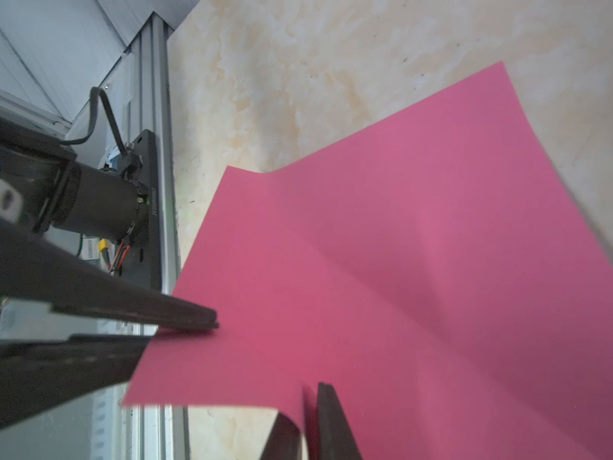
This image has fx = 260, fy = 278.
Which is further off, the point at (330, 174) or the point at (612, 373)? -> The point at (330, 174) is the more distant one.
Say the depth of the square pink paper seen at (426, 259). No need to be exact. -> Roughly 0.13 metres from the viewpoint.
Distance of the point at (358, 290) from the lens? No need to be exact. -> Estimated at 0.14 metres.
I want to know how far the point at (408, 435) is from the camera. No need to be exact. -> The camera is 0.11 metres from the point at (408, 435).
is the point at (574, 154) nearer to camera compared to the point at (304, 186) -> Yes.
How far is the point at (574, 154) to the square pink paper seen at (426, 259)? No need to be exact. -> About 0.07 metres apart.
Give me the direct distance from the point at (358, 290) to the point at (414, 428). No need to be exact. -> I'd say 0.06 metres.
